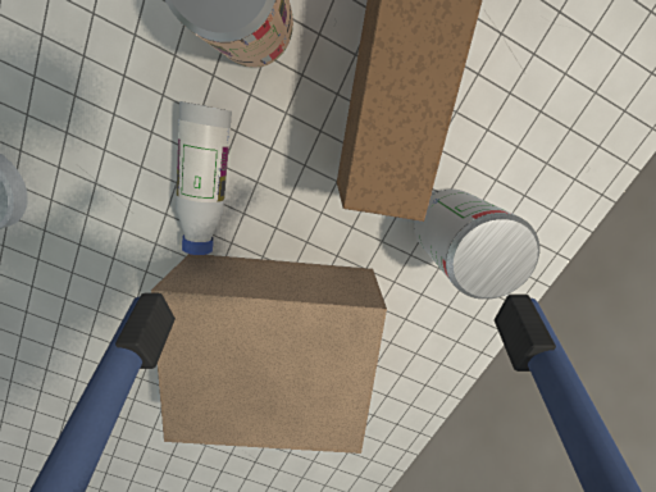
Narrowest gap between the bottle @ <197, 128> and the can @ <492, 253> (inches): 8
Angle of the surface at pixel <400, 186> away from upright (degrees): 90
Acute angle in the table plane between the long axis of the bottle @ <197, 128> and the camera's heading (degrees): 13
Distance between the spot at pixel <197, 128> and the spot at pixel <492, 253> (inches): 10
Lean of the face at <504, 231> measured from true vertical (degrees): 90
